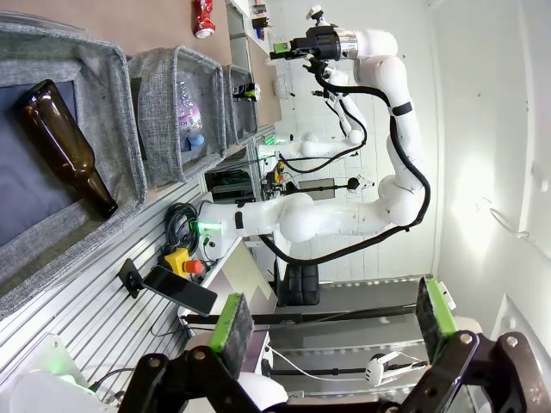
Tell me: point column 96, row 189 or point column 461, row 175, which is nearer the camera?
point column 96, row 189

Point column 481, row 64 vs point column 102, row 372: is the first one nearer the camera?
no

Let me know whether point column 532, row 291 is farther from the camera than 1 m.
yes

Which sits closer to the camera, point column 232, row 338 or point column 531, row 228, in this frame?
point column 232, row 338

